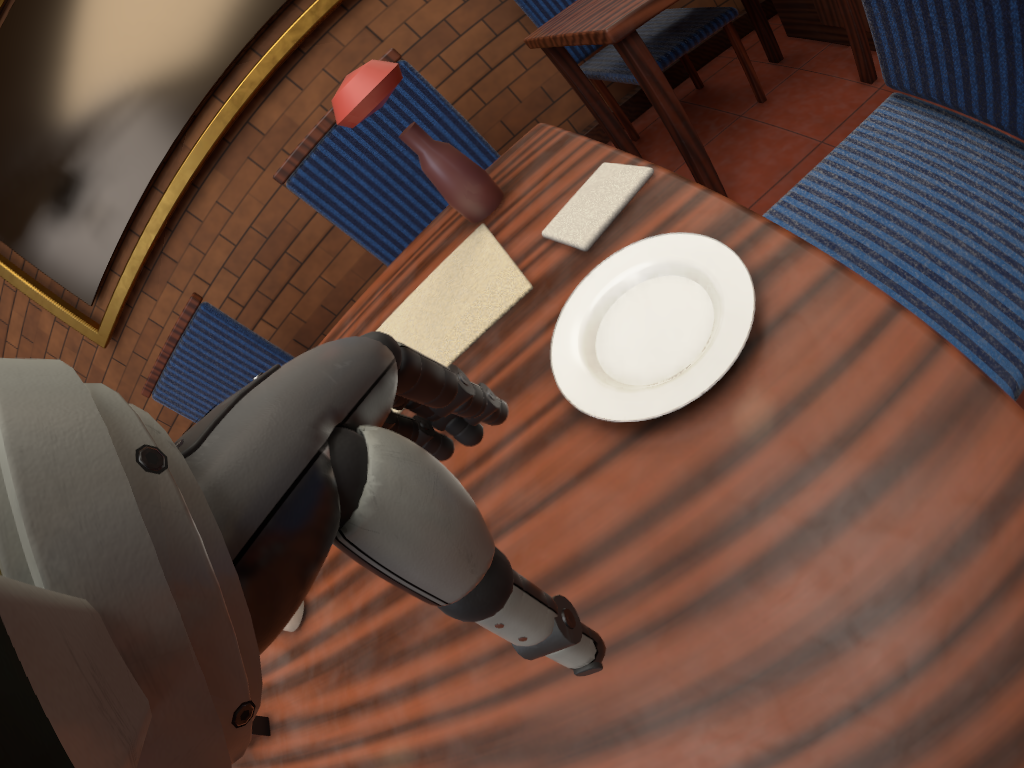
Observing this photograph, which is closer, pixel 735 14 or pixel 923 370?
pixel 923 370

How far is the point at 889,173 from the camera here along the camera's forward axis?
0.55m

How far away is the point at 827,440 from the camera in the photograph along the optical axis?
229 mm

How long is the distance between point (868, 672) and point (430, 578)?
0.789 feet

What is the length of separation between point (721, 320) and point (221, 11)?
2.15m

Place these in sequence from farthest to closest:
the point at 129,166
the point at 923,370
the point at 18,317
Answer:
the point at 18,317
the point at 129,166
the point at 923,370

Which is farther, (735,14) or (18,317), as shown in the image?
(18,317)

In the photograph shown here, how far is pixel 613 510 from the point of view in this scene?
0.31m

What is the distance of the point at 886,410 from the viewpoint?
210mm

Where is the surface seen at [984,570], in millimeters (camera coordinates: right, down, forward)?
(246, 97, 130)

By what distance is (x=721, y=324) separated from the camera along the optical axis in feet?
0.99

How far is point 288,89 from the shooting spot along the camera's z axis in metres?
1.52

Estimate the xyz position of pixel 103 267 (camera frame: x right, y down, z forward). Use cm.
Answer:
(-202.8, -57.8, 157.1)

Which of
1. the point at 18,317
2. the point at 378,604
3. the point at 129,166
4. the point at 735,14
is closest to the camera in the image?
the point at 378,604

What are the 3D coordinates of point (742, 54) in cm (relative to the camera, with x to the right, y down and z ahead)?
(91.3, -130.6, 131.5)

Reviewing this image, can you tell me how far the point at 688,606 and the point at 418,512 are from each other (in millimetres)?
232

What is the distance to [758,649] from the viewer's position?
0.650ft

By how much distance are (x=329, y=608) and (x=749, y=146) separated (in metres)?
1.89

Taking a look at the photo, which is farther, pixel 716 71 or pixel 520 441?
pixel 716 71

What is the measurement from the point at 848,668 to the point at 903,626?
0.04 meters

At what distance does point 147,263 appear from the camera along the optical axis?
67.87 inches

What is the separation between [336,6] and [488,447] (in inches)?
76.15

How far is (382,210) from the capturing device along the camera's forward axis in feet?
4.79
